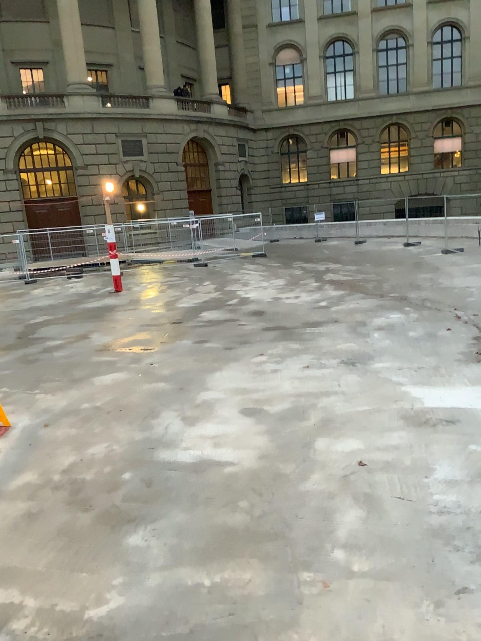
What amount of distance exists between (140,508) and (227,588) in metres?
1.09

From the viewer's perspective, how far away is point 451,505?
3623 millimetres

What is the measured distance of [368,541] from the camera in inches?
132

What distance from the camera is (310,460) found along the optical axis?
4352mm

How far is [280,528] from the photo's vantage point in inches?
141

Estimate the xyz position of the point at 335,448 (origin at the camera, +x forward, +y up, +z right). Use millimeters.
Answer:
(4504, -1142, 816)

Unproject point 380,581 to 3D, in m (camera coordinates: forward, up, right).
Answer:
(3.02, -1.52, 0.80)

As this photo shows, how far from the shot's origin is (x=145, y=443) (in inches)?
193

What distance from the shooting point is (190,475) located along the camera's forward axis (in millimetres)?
4305

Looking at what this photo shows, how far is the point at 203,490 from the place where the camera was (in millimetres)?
4082

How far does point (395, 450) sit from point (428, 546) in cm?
115

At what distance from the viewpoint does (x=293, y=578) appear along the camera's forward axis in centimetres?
312

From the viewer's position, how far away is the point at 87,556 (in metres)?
3.47

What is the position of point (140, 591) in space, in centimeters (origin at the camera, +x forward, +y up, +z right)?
(312, -163, -58)
